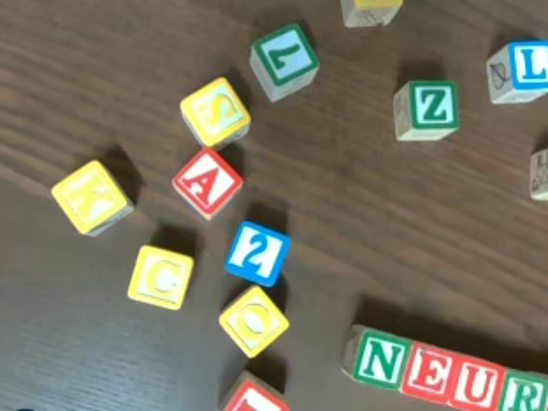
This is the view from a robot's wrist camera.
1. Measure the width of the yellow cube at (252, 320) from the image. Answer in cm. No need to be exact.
3 cm
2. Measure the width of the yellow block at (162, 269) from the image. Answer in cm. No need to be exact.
3 cm
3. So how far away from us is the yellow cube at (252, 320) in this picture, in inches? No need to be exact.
13 in
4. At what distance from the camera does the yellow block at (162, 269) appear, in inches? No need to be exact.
12 in
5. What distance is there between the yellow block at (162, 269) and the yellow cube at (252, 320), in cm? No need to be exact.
6 cm
